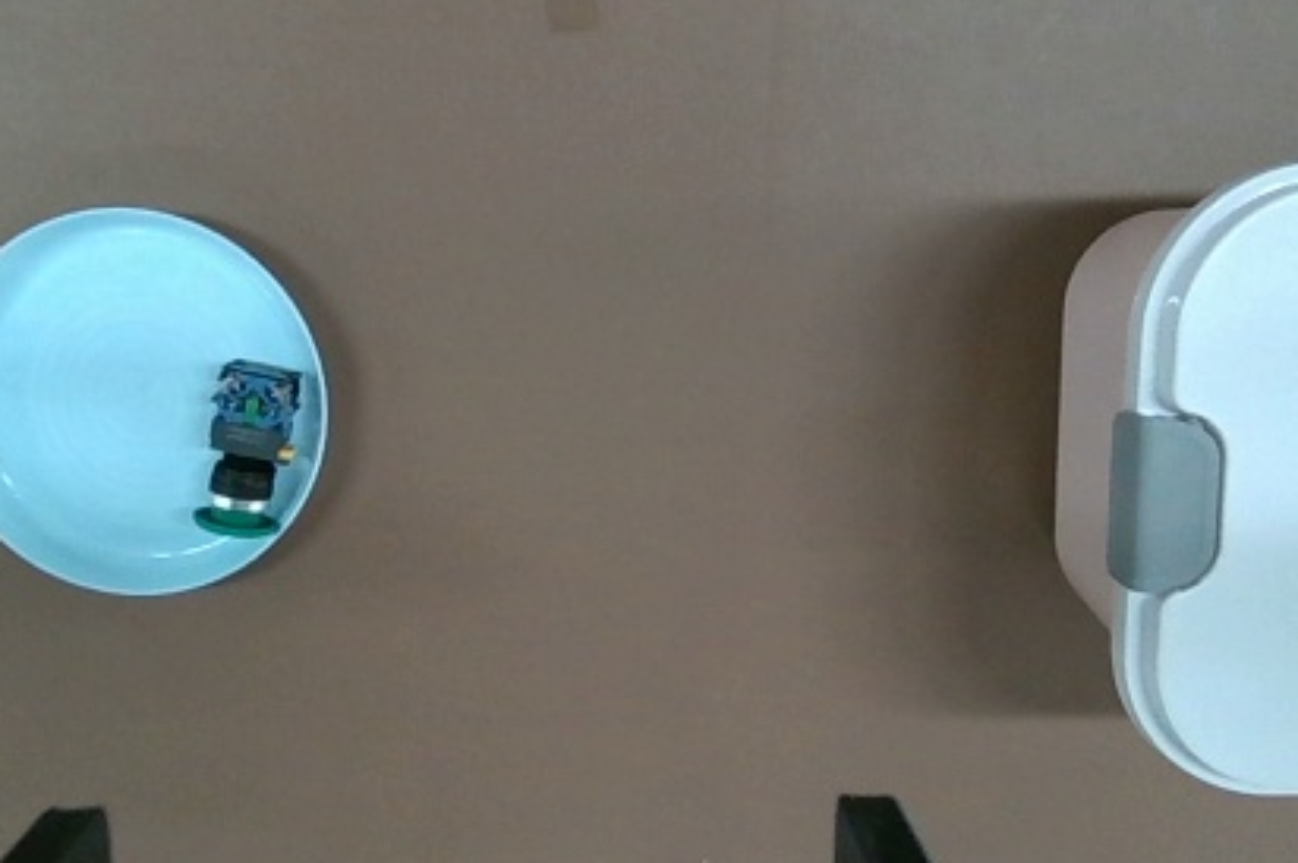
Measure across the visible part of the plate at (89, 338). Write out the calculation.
True size: about 18.2 cm
Opposite edges: (130, 209), (130, 593)
Apparent size = 593 - 209 = 384 px
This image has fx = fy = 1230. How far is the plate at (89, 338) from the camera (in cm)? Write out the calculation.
Distance from the camera = focal length * true size / apparent size = 1230 * 18.2 / 384 = 58.3 cm
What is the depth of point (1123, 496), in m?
0.435
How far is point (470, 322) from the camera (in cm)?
57.4
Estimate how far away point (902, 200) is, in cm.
56.3
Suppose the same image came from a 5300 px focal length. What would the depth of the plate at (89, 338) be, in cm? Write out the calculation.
Distance from the camera = focal length * true size / apparent size = 5300 * 18.2 / 384 = 251.2 cm
